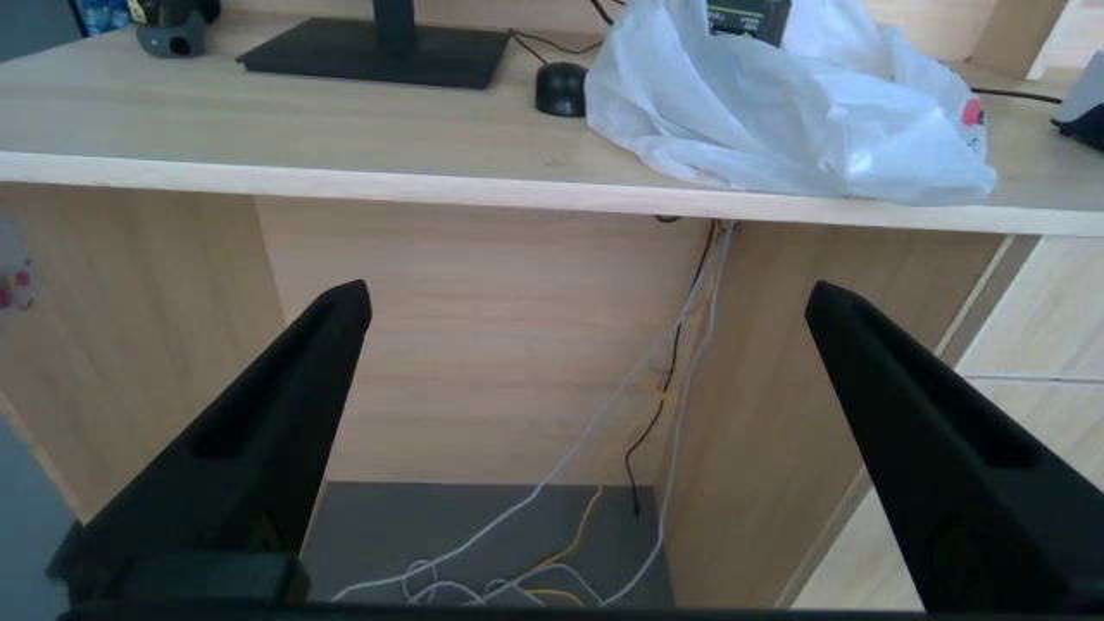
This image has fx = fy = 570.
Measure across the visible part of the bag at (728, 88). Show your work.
Actual size ≈ 30.7 cm
Endpoints: (587, 77), (983, 110)
Size in the image = √((983 − 587)² + (110 − 77)²) = 397 px
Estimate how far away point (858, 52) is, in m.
0.481
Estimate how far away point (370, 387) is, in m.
1.079
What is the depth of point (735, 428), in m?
0.841
